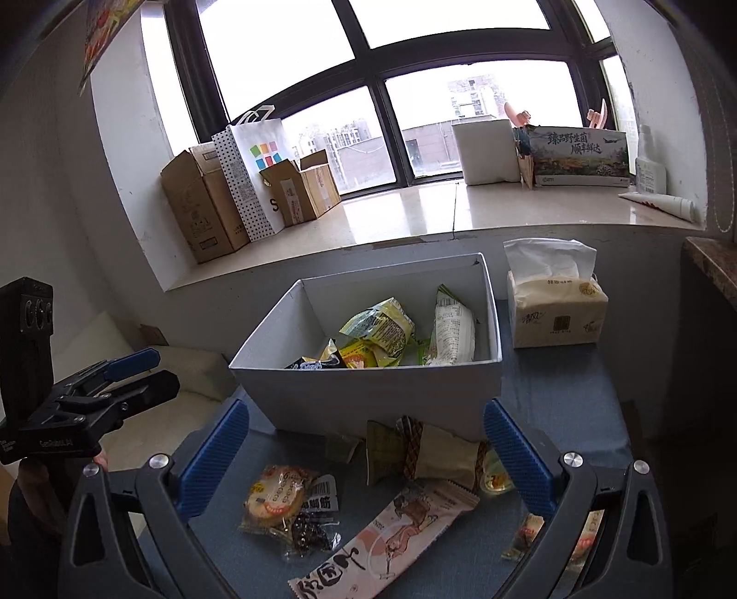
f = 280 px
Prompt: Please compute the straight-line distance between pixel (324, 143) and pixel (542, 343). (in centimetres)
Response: 99.1 cm

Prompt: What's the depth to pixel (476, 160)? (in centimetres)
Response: 63.0 cm

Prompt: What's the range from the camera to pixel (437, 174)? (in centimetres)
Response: 86.9 cm

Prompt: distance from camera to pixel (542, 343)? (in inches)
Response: 12.9 in

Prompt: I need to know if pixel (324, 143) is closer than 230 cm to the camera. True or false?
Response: true

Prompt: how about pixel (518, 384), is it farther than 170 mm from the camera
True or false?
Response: true

